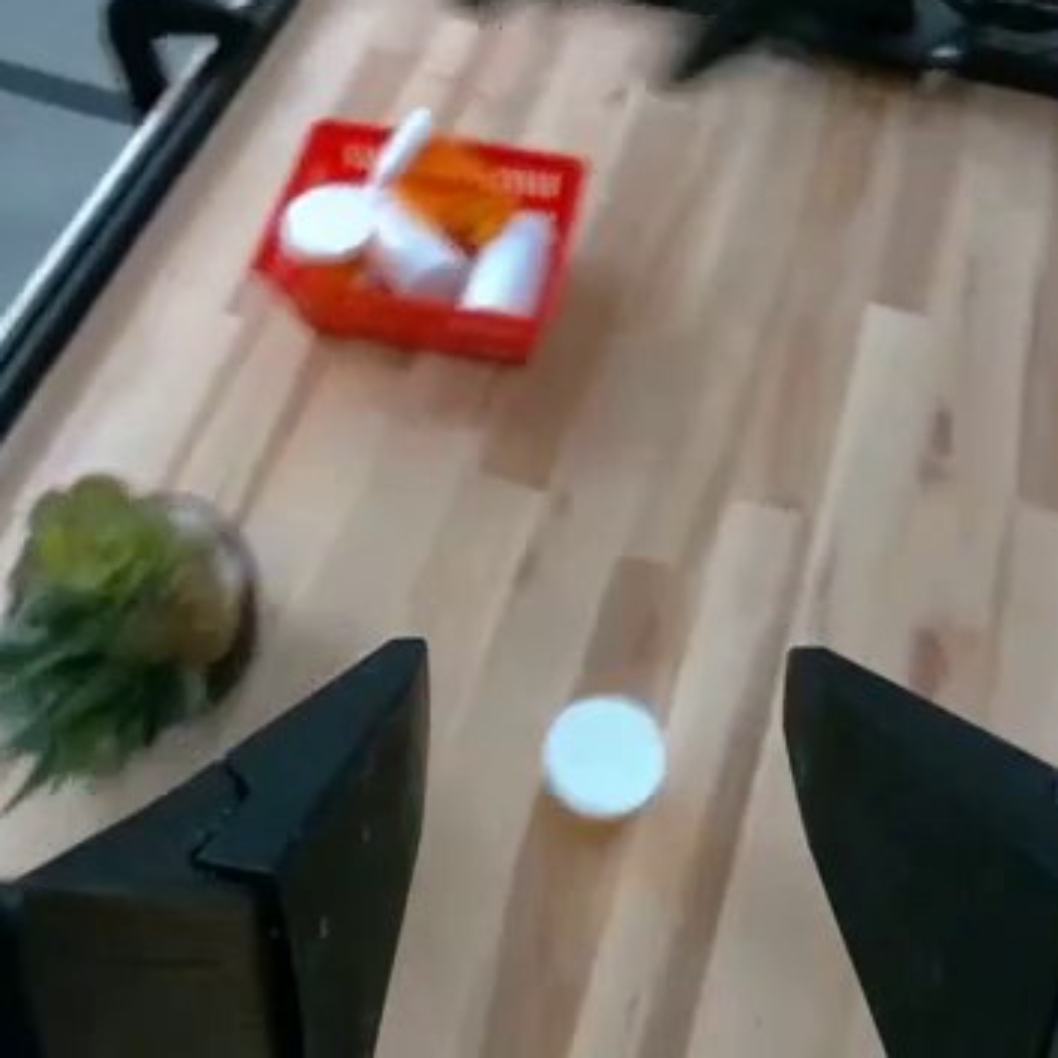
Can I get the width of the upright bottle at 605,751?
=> 4.6 centimeters
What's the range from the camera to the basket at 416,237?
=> 49.0 centimeters
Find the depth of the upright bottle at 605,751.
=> 36.5 centimeters
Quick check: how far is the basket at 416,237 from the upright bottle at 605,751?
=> 27.6 centimeters
